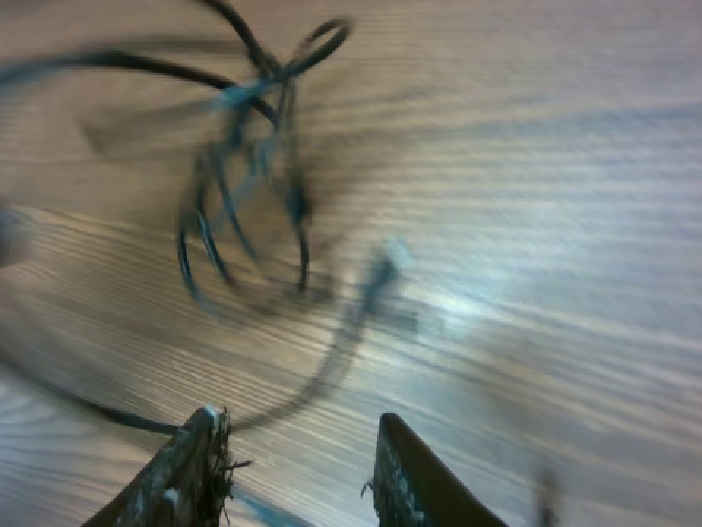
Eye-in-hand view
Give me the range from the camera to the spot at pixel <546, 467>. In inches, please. 10.2 inches
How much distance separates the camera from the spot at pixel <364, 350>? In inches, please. 11.7 inches
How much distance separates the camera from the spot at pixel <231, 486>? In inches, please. 12.4 inches
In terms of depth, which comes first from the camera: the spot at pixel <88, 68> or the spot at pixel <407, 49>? the spot at pixel <407, 49>
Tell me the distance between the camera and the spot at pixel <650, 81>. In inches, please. 10.3 inches
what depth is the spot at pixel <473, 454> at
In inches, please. 10.7 inches
